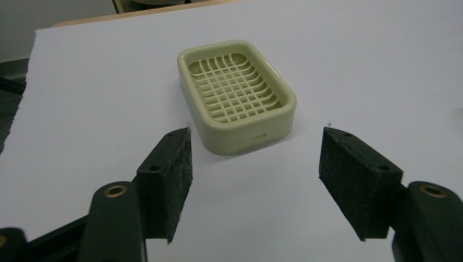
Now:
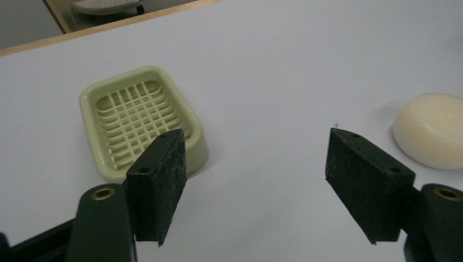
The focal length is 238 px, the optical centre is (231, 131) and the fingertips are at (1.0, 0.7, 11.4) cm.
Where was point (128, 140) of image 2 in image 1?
[220, 102]
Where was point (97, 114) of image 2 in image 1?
[191, 75]
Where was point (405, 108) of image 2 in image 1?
out of view
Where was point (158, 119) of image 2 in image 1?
[247, 88]
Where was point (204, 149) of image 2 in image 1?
[292, 118]
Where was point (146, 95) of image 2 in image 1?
[233, 66]
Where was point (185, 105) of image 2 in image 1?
[277, 76]
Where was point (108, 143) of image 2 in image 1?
[205, 101]
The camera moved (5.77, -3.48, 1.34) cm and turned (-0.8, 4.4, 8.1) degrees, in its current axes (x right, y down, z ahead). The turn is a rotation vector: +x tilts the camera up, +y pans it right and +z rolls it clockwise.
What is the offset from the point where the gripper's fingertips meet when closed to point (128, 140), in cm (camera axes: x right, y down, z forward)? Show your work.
Same point in image 1: (220, 102)
Lens distortion: small
With the camera's turn undone = (220, 102) rotated by (0.8, -4.4, -8.1) degrees = (197, 102)
Parallax in x = 197 − 128 = 69 px
Pixels from centre = 197 − 231 = -34 px
Depth = (focal length × move right − pixels from centre × move ahead) ÷ parallax = (238 × 5.77 − (-34) × 1.34) ÷ 69 = (1373.26 − (-45.56)) ÷ 69 = 1418.82 ÷ 69 = 20.6 cm
Right of the camera = (x − centre x) × depth ÷ focal length = (128 − 231) × 20.6 ÷ 238 = -8.9 cm
Down from the camera = (y − centre y) × depth ÷ focal length = (140 − 131) × 20.6 ÷ 238 = 0.8 cm
Offset = (right, down, depth) − fingertips = (-8.9, 0.8, 20.6) − (1.0, 0.7, 11.4) = (-9.9, 0.1, 9.2) cm
Would closing now pinch that exact spot? no
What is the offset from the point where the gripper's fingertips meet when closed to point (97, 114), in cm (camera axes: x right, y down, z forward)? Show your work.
Same point in image 1: (191, 75)
Lens distortion: small
With the camera's turn undone = (191, 75) rotated by (0.8, -4.4, -8.1) degrees = (164, 78)
Parallax in x = 164 − 97 = 67 px
Pixels from centre = 164 − 231 = -67 px
Depth = (focal length × move right − pixels from centre × move ahead) ÷ parallax = (238 × 5.77 − (-67) × 1.34) ÷ 67 = (1373.26 − (-89.78)) ÷ 67 = 1463.04 ÷ 67 = 21.8 cm
Right of the camera = (x − centre x) × depth ÷ focal length = (97 − 231) × 21.8 ÷ 238 = -12.3 cm
Down from the camera = (y − centre y) × depth ÷ focal length = (114 − 131) × 21.8 ÷ 238 = -1.6 cm
Offset = (right, down, depth) − fingertips = (-12.3, -1.6, 21.8) − (1.0, 0.7, 11.4) = (-13.3, -2.3, 10.4) cm
Would closing now pinch that exact spot? no
